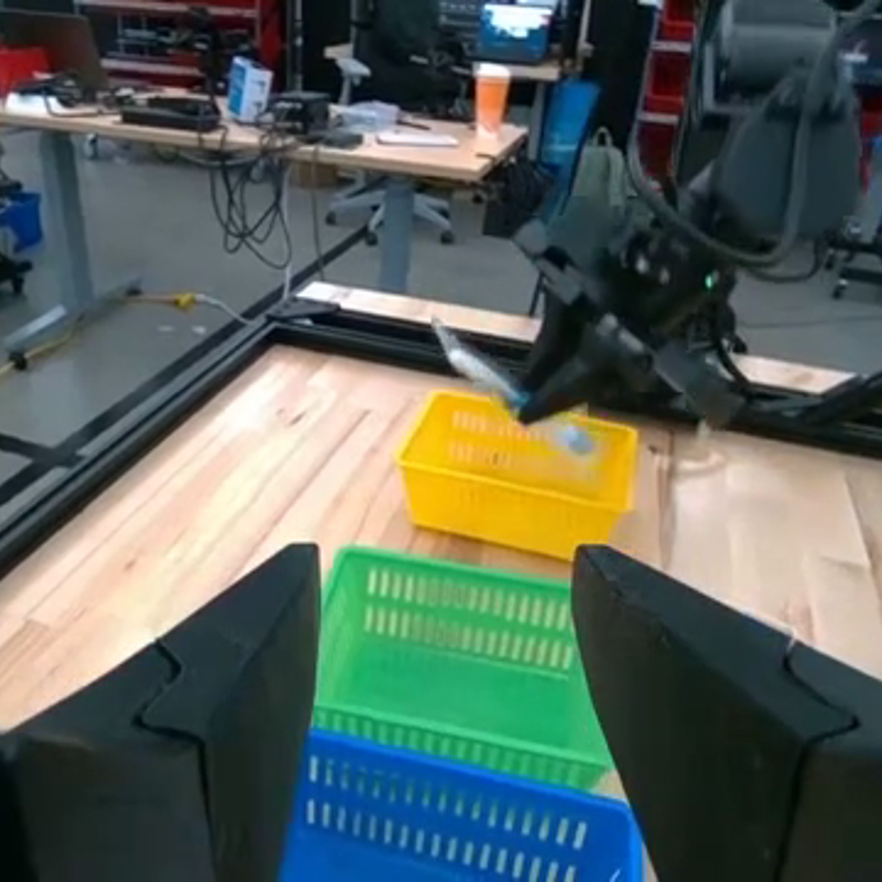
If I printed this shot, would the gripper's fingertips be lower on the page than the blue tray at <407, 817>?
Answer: No.
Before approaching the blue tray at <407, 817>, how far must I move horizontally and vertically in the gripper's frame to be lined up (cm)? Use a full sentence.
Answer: The sideways and vertical offset from the gripper's axis to the blue tray at <407, 817> is 0.2 cm right and 20.6 cm down.
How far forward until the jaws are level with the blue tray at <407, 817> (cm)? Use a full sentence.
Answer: Projected onto the approach axis, the distance from the fingertips to the blue tray at <407, 817> comes to 16.5 cm.
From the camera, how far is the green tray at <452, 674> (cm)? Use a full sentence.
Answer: From the lens, the green tray at <452, 674> is about 43.8 cm away.
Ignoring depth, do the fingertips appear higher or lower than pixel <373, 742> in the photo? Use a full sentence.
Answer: In the photo, the fingertips appear higher than pixel <373, 742>.
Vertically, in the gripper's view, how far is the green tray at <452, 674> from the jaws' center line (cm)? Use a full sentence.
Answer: The up/down offset of the green tray at <452, 674> from the tool axis, in the gripper's own frame, is 21.2 cm down.
